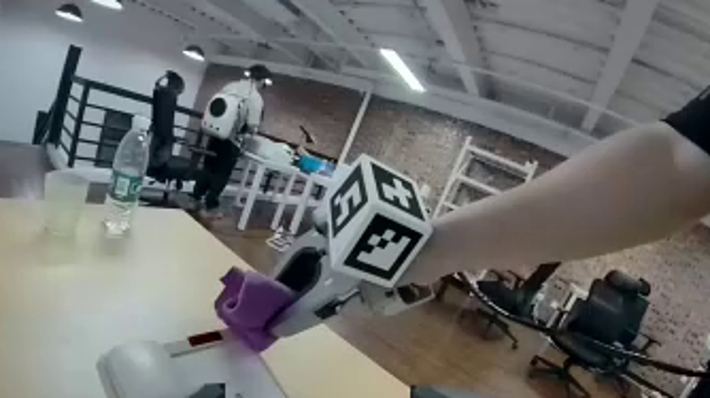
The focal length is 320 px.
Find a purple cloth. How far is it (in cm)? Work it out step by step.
Location: (249, 301)
Endpoints: (220, 294), (273, 319)
Span in pixels = sqrt((273 - 220)^2 + (319 - 294)^2) = 59 px
True span ≈ 6.0 cm
Depth = focal length * true span / span in pixels = 320 * 6.0 / 59 = 32.5 cm
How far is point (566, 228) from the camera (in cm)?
22.2
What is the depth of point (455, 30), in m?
2.93
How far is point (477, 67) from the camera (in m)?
3.69
